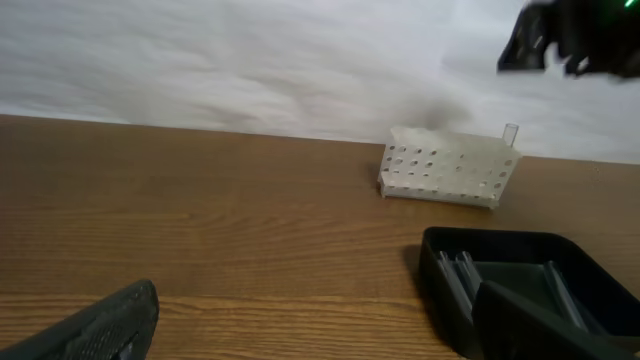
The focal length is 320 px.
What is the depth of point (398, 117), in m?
0.634
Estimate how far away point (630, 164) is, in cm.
73.1
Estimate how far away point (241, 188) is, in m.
0.458
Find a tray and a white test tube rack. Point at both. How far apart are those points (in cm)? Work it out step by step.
Tray: at (593, 283), depth ≈ 33.7 cm
White test tube rack: at (447, 167), depth ≈ 47.9 cm
Gap in the image plane ≈ 15.9 cm
Depth gap = 47.9 − 33.7 = 14.2 cm
Distance = √(gap in the image plane² + depth gap²) = √(15.9² + 14.2²) = 21.3 cm
